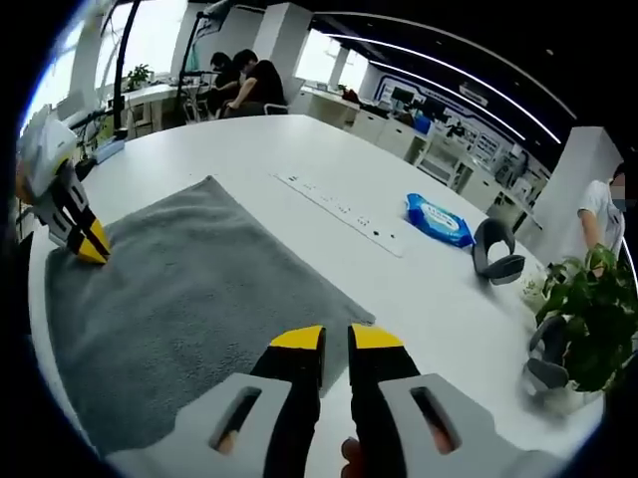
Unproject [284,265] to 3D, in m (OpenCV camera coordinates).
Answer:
(-0.055, 0.040, 0.250)

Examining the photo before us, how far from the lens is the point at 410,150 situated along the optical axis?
7.708 ft

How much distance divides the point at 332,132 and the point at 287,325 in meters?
0.821

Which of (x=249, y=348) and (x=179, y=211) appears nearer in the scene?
(x=249, y=348)

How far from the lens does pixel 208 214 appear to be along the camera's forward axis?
27.1cm

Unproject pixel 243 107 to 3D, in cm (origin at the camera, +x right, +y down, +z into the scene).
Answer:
(-82.5, -120.4, 164.3)

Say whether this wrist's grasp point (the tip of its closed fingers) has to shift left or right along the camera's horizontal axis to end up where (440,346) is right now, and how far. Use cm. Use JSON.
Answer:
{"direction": "right", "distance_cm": 13.1}

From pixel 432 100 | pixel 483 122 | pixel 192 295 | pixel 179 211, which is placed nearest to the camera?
pixel 192 295

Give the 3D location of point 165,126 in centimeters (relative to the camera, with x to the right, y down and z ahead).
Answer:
(-198.7, -128.1, 173.5)

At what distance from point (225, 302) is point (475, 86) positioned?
6.050 metres

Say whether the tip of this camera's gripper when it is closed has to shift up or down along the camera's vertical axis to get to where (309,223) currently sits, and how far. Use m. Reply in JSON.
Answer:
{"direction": "up", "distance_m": 0.069}

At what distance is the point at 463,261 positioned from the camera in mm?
383

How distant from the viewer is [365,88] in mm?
5525

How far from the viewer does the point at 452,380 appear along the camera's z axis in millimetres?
178

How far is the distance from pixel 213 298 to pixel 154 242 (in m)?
0.121

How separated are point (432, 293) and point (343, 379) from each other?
19.4cm

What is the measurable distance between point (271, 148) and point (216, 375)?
0.518 metres

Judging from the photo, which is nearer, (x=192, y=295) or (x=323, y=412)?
(x=323, y=412)

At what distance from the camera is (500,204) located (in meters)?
2.765

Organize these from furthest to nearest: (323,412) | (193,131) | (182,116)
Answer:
(182,116) > (193,131) > (323,412)

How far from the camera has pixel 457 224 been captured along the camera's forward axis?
1.472 feet

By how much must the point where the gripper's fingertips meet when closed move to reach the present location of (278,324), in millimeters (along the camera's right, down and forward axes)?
(-62, 36, 64)

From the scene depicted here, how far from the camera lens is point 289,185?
0.394 m

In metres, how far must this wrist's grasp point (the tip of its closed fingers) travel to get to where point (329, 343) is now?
0.086

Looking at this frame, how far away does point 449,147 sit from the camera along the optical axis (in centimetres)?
207.8

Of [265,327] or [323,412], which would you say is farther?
[265,327]

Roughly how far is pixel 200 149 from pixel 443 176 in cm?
247.0
